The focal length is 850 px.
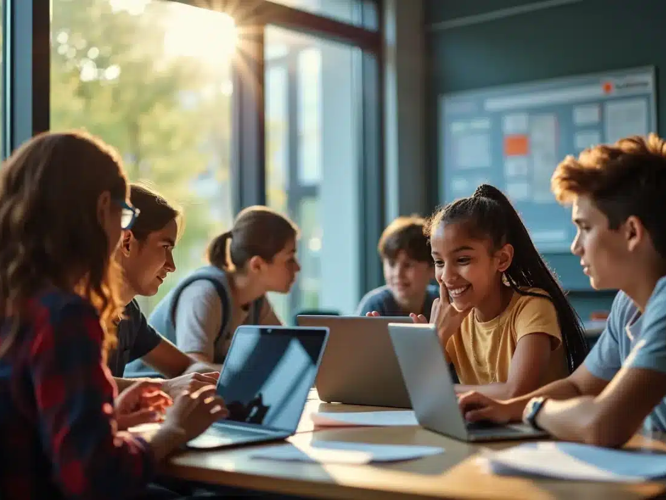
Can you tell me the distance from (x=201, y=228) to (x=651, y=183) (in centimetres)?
329

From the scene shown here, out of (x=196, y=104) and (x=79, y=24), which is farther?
(x=196, y=104)

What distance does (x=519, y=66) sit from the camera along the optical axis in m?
4.68

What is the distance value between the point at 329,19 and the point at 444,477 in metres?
3.83

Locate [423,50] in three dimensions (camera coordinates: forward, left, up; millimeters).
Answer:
(5075, -536, 1188)

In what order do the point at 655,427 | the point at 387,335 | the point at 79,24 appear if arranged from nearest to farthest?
1. the point at 655,427
2. the point at 387,335
3. the point at 79,24

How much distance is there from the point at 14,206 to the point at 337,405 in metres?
0.90

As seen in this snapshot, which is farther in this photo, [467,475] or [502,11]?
[502,11]

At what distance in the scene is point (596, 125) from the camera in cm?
443

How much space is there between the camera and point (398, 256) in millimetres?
3471

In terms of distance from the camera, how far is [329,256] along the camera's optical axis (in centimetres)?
509

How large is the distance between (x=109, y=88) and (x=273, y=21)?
101 cm

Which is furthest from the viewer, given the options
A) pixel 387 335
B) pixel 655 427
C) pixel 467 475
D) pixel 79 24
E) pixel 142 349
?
pixel 79 24

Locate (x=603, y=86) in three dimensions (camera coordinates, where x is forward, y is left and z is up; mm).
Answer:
(4388, -1397, 841)

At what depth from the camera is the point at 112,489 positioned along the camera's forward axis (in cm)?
121

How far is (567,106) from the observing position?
451 centimetres

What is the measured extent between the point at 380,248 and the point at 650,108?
1691 mm

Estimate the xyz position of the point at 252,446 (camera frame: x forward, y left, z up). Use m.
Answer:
(1.48, 0.14, -0.34)

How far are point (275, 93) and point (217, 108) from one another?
0.60 metres

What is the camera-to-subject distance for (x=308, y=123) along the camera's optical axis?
207 inches

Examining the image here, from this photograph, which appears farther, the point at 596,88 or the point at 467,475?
the point at 596,88

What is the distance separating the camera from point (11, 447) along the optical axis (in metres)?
1.23

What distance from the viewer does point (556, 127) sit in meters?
4.54
